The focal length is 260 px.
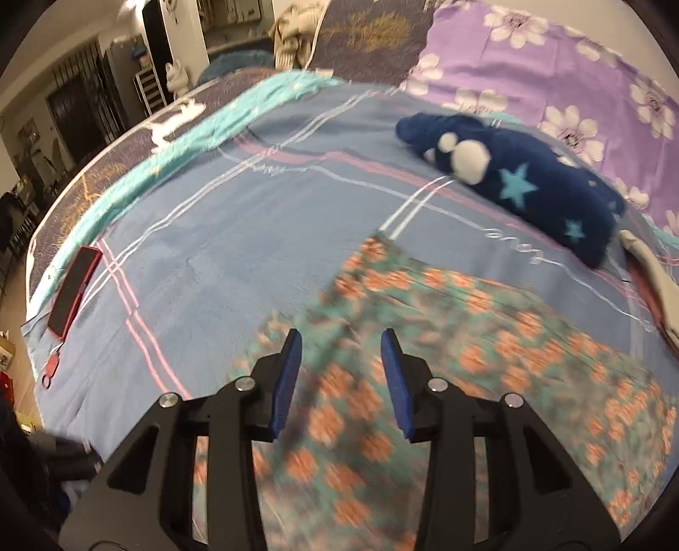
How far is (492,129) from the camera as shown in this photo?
0.293m

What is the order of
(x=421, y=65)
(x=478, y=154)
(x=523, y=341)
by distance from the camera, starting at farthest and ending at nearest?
(x=421, y=65) → (x=478, y=154) → (x=523, y=341)

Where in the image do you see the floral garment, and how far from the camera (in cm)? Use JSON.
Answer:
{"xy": [446, 360], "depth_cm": 14.6}

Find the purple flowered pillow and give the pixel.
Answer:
(552,64)

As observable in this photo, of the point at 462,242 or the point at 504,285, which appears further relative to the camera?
the point at 462,242

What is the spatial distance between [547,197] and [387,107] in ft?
1.432

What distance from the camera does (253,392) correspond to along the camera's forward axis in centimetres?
7.2

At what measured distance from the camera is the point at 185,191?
36.0cm

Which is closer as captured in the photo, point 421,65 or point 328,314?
point 328,314

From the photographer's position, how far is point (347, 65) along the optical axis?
2.665 ft

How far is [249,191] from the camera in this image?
33.7cm

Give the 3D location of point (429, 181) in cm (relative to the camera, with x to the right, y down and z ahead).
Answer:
(11.2, -11.1, 30.3)

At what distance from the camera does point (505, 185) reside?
10.52 inches

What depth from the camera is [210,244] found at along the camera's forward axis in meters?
0.257

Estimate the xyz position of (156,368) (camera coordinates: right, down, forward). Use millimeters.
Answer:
(-155, 84, 168)

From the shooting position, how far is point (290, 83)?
53.6 centimetres

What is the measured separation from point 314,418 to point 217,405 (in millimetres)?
84

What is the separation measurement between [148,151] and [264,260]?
505mm

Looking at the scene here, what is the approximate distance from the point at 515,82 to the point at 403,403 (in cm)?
95.2
